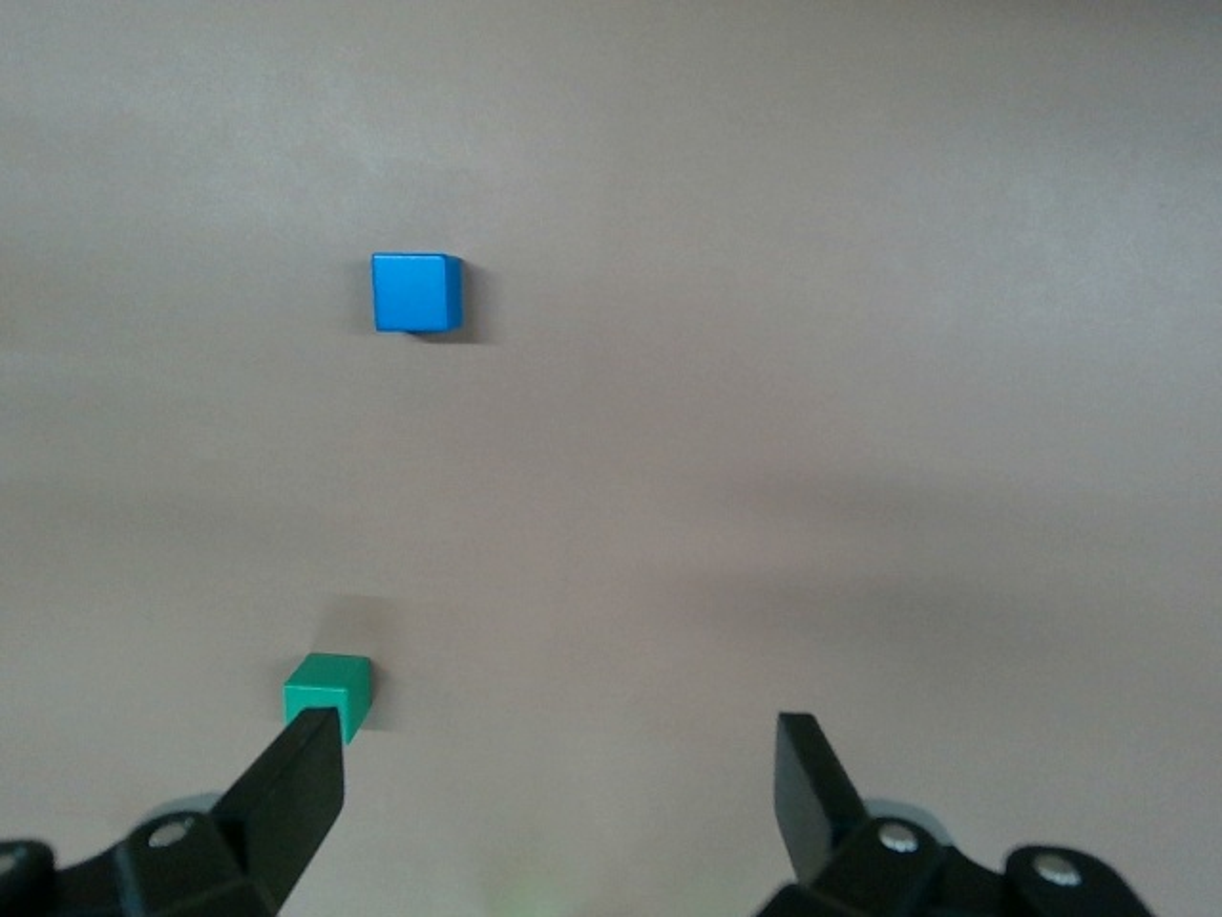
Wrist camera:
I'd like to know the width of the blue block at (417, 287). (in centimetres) 5.5 cm
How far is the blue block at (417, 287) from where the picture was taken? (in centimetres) 47.7 cm
